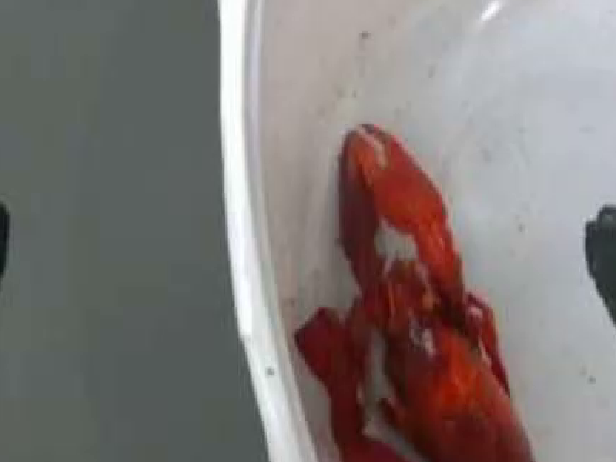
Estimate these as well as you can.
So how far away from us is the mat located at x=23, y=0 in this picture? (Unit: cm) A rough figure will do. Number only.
21
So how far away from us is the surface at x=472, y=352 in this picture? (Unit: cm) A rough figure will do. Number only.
18
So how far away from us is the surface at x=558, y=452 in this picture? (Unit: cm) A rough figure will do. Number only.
20
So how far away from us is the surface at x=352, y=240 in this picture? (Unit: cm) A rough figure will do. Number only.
20
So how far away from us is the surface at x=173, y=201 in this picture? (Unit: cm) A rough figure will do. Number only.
20
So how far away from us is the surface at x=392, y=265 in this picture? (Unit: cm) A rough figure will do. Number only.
19
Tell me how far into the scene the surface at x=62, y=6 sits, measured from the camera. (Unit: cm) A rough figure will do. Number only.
21
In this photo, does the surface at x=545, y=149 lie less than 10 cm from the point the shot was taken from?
Nope.
